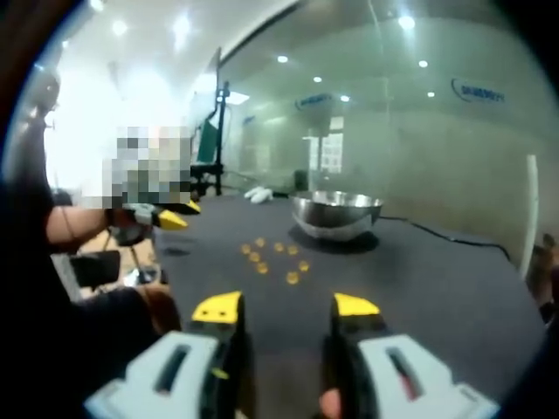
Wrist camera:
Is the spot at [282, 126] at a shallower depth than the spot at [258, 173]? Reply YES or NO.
YES.
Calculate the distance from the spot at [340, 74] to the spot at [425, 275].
approx 897 millimeters
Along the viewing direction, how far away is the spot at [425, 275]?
That's 223 millimeters.
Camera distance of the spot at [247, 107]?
1325 millimeters.
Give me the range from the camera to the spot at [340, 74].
684 millimeters or so.
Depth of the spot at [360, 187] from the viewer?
It's roughly 745 millimeters from the lens.
